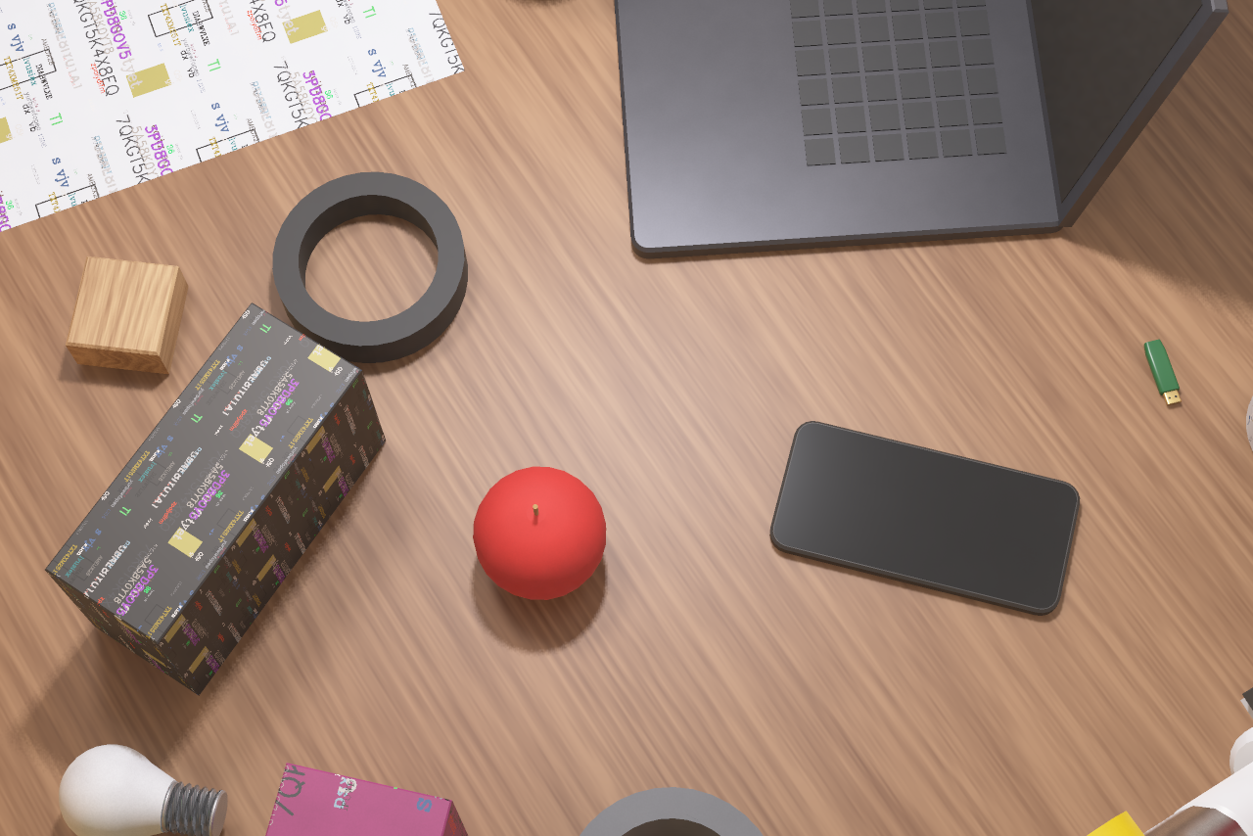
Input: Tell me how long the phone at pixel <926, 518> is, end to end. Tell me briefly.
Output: It's about 153 millimetres long.
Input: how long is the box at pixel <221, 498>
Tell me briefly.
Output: It's about 180 millimetres long.
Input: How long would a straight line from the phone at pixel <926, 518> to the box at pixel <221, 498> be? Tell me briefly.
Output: It comes to 362 millimetres.
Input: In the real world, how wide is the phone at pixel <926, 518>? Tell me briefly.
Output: That'd be about 74 millimetres.
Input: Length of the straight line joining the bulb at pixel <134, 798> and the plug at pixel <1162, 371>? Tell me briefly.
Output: My estimate is 576 millimetres.
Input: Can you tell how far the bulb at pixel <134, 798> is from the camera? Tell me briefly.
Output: Somewhere near 1060 millimetres.
